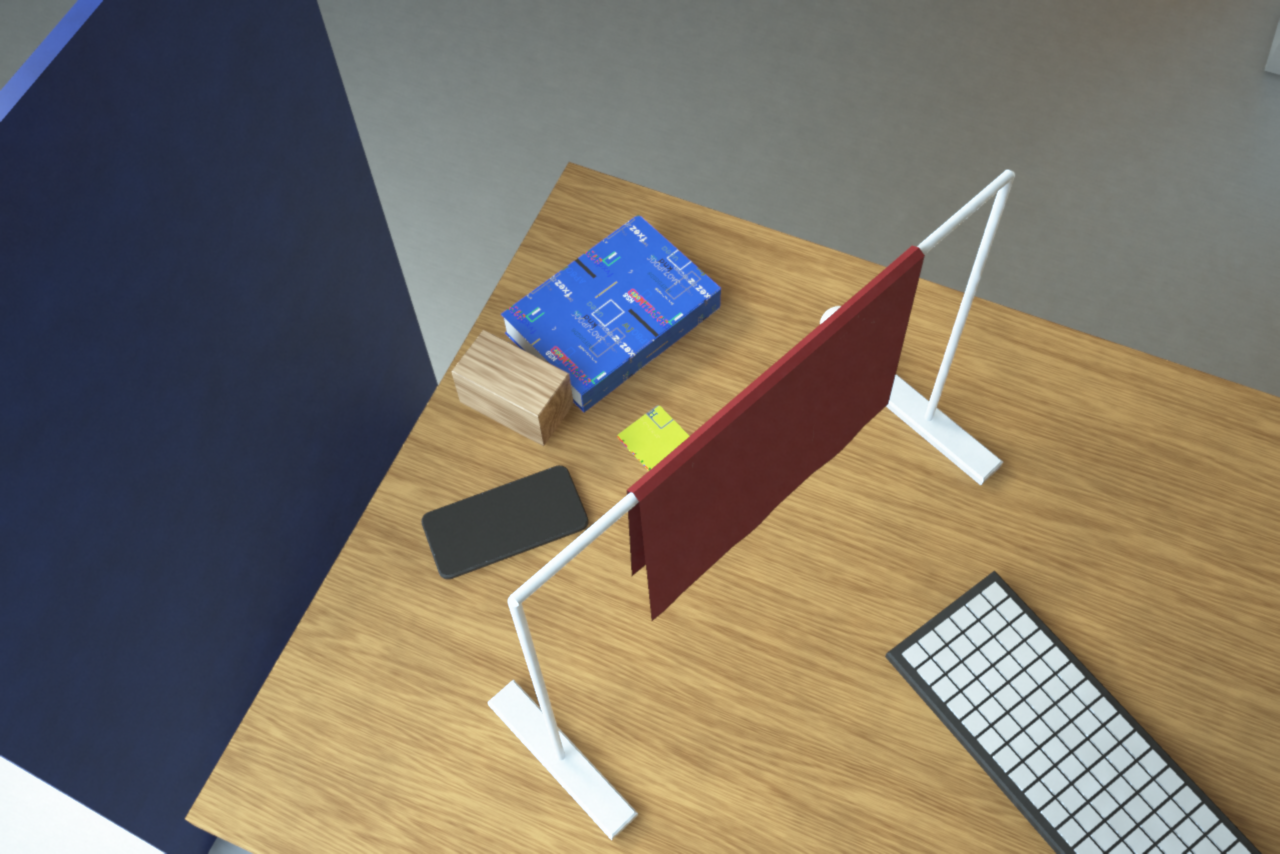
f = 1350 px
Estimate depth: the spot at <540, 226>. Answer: That's 1.4 m.
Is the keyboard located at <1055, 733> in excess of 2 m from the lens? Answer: no
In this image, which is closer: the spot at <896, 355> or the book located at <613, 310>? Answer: That would be the spot at <896, 355>.
